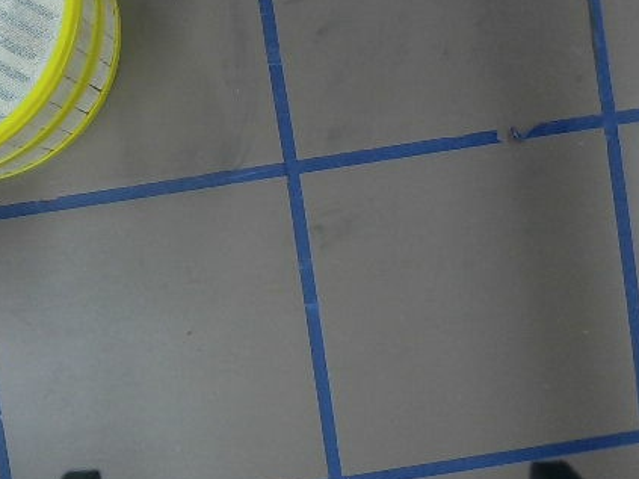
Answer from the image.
The distance between the lens and pixel (496,151) is 524mm.
The direct distance between pixel (404,262) and pixel (339,30) works out to 176mm.
In this image, the depth of pixel (251,171) is roughly 509mm.
Of the pair pixel (44,92) and pixel (404,262), the one farther out is pixel (404,262).
In the real scene, pixel (251,171) and pixel (304,148) are separated by 42mm, point to point.
The range from the camera to pixel (339,30) is 507mm.
Looking through the camera, pixel (466,333) is about 532mm away.
